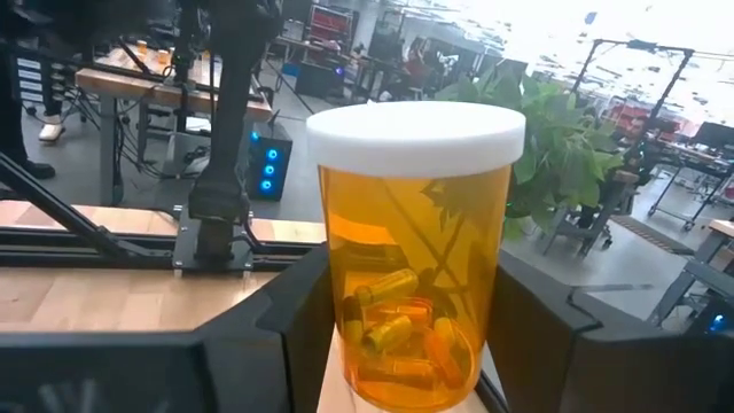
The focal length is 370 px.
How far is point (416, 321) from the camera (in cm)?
8.1
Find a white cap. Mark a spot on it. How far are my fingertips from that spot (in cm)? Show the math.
Where the fingertips would meet: pixel (401, 268), depth ≈ 10.9 cm
White cap: pixel (401, 139), depth ≈ 6.7 cm
Forward = object depth − fingertip depth = 6.7 − 10.9 = -4.2 cm
Right of the fingertips ≈ -0.4 cm
Down from the fingertips ≈ -3.0 cm
Straight-line distance = √(forward² + right² + down²) = √((-4.2)² + (-0.4)² + (-3.0)²) = 5.2 cm
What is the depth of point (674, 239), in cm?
394.5
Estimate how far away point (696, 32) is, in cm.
343.5
